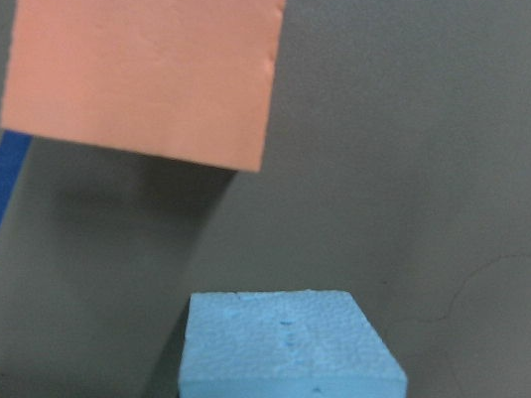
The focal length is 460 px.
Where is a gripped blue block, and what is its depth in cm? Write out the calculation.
Location: (301, 343)
Edges: (185, 344), (383, 344)
Size in the image = 383 - 185 = 198 px
Physical size ≈ 5.6 cm
Distance from the camera = focal length · physical size / size in the image = 460 · 5.6 / 198 = 13.0 cm
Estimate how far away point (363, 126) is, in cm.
16.8
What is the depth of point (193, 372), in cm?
11.6
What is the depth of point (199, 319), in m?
0.149
